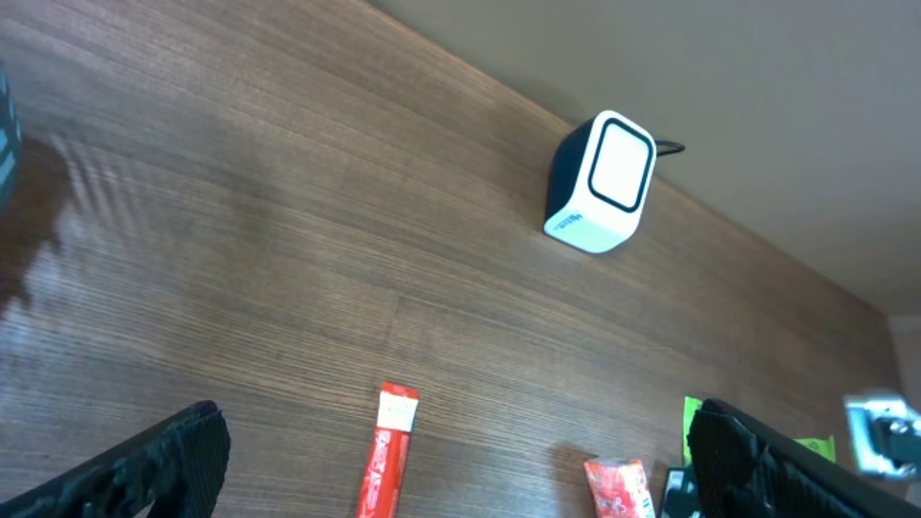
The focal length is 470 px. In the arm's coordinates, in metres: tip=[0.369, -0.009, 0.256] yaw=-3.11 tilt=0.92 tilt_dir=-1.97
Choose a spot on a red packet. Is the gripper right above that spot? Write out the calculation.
Red packet: at (382, 482)
Where the gripper would land: (268, 427)
Offset right in the picture ≈ 0.084 m
Offset up in the picture ≈ -0.038 m
Picture right, in the arm's axes = (cos(yaw), sin(yaw)) = (cos(-3.11), sin(-3.11)) = (-1.000, -0.032)
Picture up, in the arm's axes = (-sin(yaw), cos(yaw)) = (0.032, -1.000)
Move = offset right × picture right + offset up × picture up = 0.084 × (-1.000, -0.032) + (-0.038) × (0.032, -1.000) = (-0.085, 0.035) m
Target = tip + move = (0.369, -0.009) + (-0.085, 0.035) = (0.284, 0.026) m
Length of the move = √((-0.085)² + 0.035²) = 0.092 m
Lined up (within 0.02 m)? 0.092 ≥ 0.02, so no
